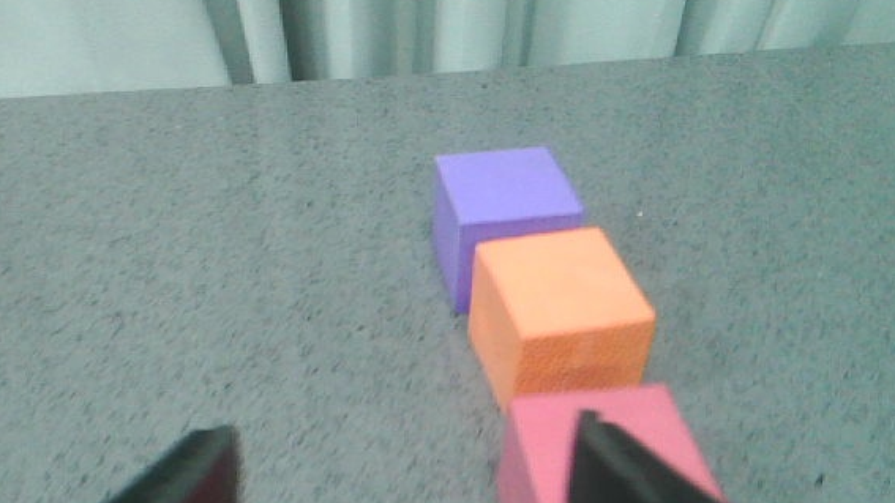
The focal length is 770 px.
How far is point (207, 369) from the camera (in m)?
0.37
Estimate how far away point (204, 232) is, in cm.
45.3
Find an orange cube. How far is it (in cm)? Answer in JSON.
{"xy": [562, 320], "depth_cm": 31.2}
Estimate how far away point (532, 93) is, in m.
0.58
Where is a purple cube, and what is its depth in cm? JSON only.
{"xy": [491, 194], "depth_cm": 37.9}
